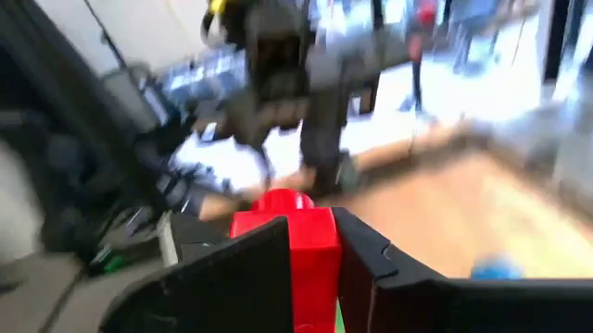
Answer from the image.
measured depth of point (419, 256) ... 52 cm
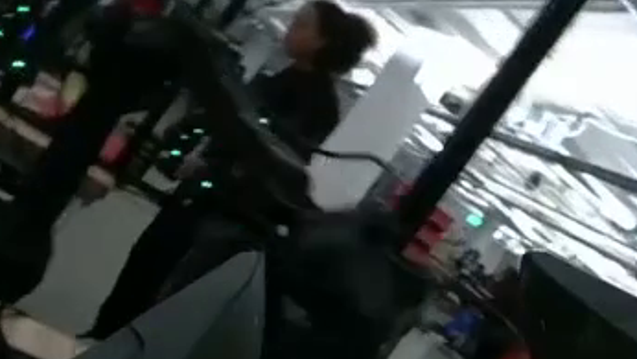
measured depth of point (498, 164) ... 500 cm
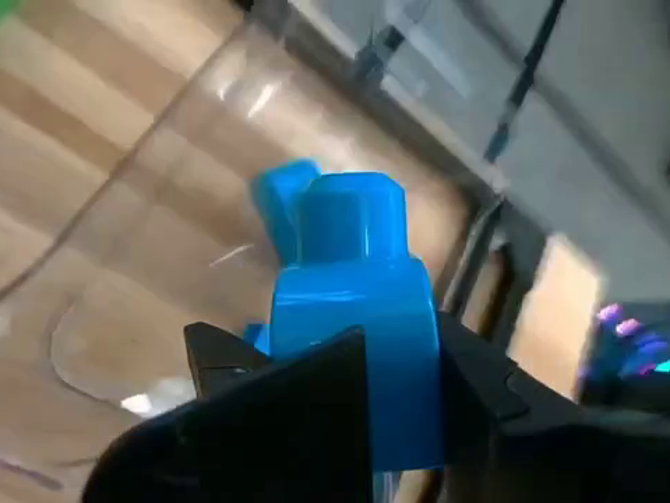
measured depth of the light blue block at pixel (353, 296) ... 9 cm
